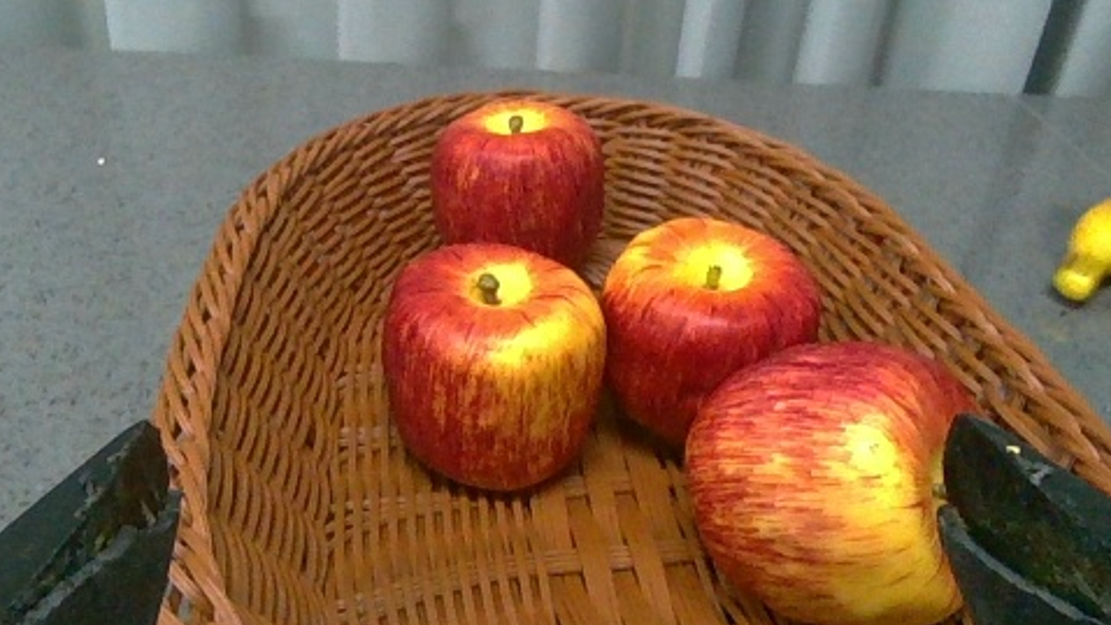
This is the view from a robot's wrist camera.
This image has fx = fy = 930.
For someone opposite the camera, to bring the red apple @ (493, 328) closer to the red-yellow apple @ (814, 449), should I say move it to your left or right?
left
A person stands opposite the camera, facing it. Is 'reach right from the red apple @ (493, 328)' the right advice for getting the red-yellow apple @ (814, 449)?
no
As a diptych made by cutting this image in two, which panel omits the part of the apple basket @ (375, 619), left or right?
right
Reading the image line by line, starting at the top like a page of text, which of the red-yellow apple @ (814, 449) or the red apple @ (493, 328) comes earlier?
the red apple
